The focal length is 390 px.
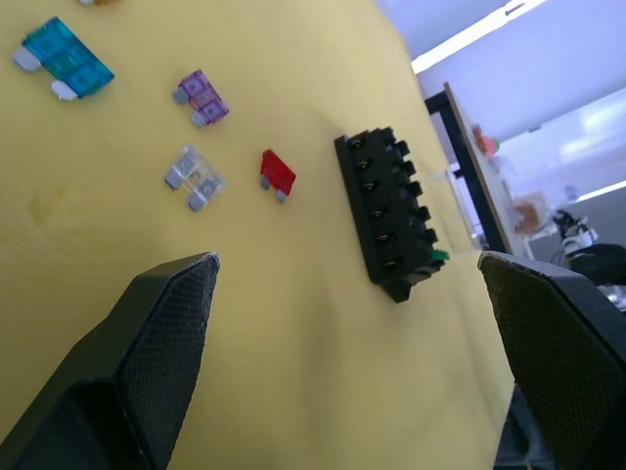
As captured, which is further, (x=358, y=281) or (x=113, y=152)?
(x=358, y=281)

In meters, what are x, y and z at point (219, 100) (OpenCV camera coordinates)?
(-0.037, -0.053, 0.152)

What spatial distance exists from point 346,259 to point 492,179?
113.1 centimetres

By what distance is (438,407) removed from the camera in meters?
0.236

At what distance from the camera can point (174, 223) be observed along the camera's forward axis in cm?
11.9

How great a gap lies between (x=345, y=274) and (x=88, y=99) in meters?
0.136

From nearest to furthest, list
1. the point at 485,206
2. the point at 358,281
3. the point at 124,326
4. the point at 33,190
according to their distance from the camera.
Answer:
the point at 124,326 → the point at 33,190 → the point at 358,281 → the point at 485,206

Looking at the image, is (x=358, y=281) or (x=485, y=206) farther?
(x=485, y=206)

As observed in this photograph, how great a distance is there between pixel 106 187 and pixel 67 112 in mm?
23

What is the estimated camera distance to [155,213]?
0.114 meters

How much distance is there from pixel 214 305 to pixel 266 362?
2.7 cm

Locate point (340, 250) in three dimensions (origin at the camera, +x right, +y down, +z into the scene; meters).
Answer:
(0.015, 0.009, 0.203)

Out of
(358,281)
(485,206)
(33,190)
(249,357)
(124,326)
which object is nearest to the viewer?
(124,326)

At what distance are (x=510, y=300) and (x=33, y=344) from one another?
0.104 meters

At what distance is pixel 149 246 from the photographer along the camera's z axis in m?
0.109

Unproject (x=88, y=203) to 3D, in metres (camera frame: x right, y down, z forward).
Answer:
(-0.058, -0.008, 0.098)

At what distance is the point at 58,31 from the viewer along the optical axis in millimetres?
103

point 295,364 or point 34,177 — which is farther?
point 295,364

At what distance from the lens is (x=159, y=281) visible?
7.4cm

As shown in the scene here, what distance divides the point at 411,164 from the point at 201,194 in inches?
6.28

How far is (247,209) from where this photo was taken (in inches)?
5.95

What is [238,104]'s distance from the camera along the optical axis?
0.560ft

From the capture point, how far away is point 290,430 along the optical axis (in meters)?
0.127
